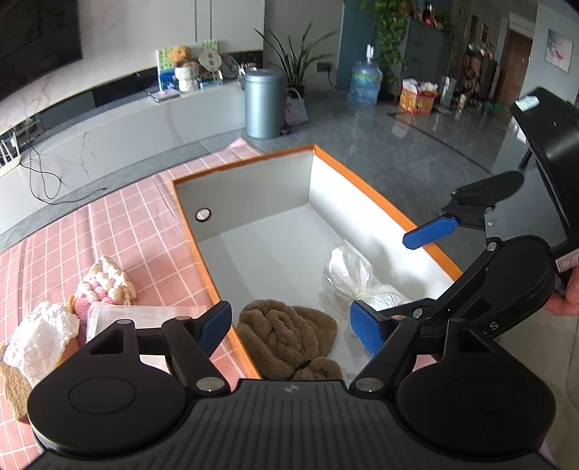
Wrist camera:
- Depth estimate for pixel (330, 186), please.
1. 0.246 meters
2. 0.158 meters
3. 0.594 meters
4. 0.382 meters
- 4
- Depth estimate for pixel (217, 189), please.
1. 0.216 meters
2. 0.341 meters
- 2
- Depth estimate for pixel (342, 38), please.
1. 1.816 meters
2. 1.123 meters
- 1
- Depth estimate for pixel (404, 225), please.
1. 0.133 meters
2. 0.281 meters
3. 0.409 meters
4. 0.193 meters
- 2
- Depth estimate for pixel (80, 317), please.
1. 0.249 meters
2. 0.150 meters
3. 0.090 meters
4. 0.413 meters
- 1
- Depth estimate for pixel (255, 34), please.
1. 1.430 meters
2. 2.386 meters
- 1
